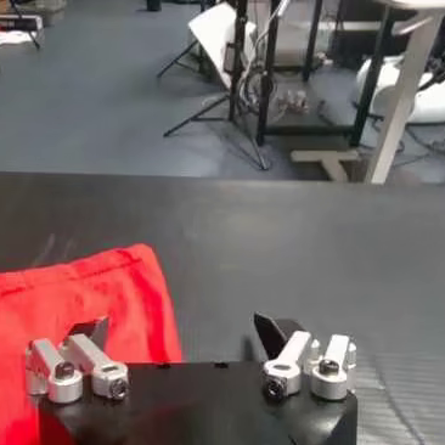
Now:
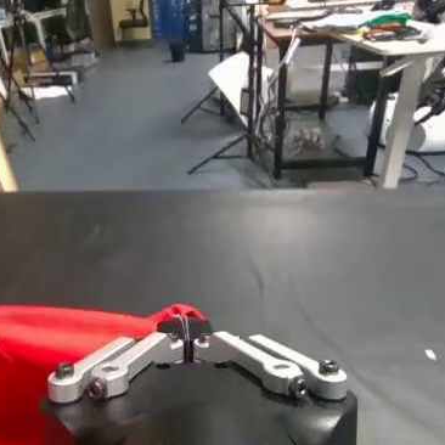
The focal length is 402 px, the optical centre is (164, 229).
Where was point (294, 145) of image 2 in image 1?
[278, 109]
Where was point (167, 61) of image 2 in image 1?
[141, 10]
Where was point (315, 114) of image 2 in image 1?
[298, 76]
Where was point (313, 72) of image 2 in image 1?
[297, 29]
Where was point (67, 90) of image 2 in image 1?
[31, 36]
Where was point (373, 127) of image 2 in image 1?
[364, 94]
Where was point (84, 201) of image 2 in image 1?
[32, 191]
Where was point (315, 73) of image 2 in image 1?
[300, 31]
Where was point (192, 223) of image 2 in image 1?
[197, 237]
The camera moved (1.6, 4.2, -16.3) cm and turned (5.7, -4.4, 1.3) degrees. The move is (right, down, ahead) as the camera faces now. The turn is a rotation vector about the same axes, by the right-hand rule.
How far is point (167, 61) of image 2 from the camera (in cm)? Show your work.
Same point in image 1: (141, 10)
Lens distortion: small
Without the rotation = (141, 10) rotated by (-5.7, 4.4, -1.3) degrees = (168, 60)
Disparity in x = 168 − 167 = 1 px, too small to triangulate
Depth by eye ≈ 536.8 cm
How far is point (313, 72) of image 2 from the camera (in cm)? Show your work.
Same point in image 1: (297, 29)
Lens distortion: small
Without the rotation = (297, 29) rotated by (-5.7, 4.4, -1.3) degrees = (321, 69)
Disparity in x = 321 − 313 = 8 px, too small to triangulate
Depth by eye ≈ 345.2 cm
